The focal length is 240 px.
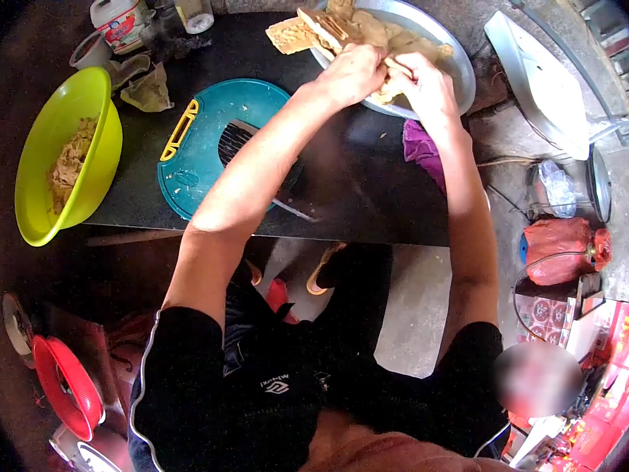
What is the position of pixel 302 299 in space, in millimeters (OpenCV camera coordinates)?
(-54, 283, 1049)

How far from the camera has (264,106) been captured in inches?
16.30

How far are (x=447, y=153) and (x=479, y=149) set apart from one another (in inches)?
50.73

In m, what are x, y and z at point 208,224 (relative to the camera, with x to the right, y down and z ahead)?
(-0.117, -0.012, 0.248)

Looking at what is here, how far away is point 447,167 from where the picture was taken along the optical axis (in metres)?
0.267

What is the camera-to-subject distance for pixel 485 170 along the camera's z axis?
1.177 m

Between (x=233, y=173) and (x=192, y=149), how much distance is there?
8.93 inches

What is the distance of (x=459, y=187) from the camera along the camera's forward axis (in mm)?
262

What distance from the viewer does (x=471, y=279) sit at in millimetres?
264

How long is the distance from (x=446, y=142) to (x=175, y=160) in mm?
449

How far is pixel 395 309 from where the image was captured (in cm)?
109.2

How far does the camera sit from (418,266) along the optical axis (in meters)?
1.118

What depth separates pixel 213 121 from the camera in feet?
1.312

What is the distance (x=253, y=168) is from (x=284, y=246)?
31.40 inches

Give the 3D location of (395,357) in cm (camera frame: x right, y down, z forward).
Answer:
(40.8, 62.0, 107.2)

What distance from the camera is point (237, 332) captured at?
481 millimetres
